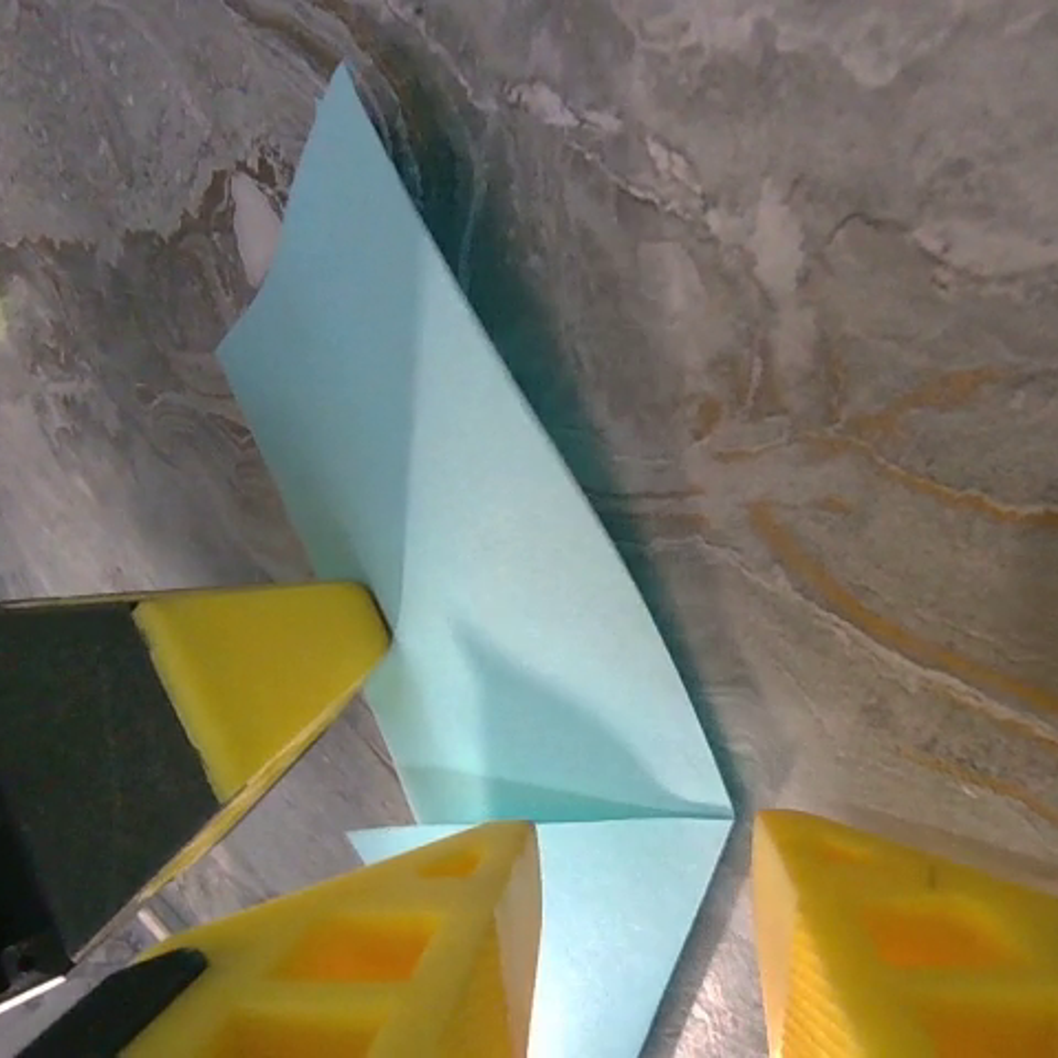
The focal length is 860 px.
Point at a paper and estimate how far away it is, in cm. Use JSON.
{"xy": [530, 699], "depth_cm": 13.5}
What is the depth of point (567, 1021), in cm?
16.7
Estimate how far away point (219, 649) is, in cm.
14.0
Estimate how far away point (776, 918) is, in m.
0.08
